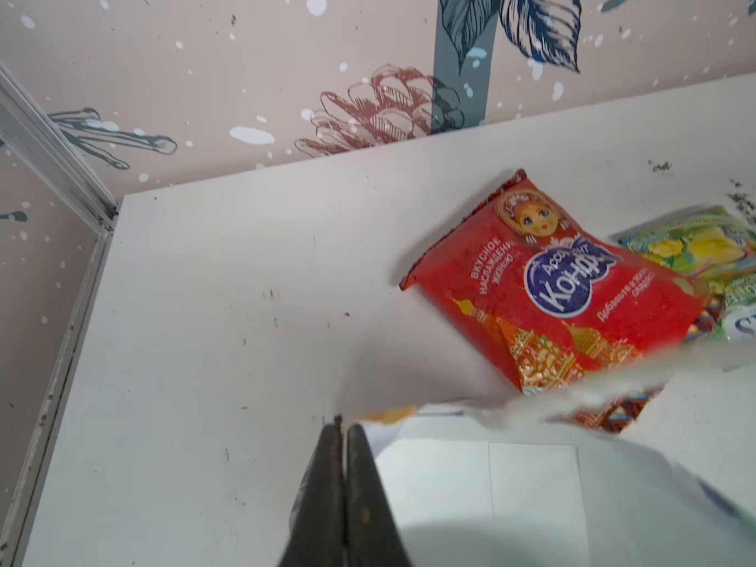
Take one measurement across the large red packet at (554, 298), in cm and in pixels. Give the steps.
Physical span ≈ 16.4 cm
Edge pixels: (496, 366), (601, 244)
Apparent span = √((601 − 496)² + (366 − 244)²) = 161 px
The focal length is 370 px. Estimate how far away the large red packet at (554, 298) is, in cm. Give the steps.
Distance from the camera = focal length × physical span ÷ apparent span = 370 × 16.4 ÷ 161 = 37.7 cm
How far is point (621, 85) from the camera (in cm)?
58.5
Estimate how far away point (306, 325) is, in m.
0.429
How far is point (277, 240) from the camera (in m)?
0.503
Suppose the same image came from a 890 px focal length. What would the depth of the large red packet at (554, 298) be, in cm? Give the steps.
Distance from the camera = focal length × physical span ÷ apparent span = 890 × 16.4 ÷ 161 = 90.7 cm
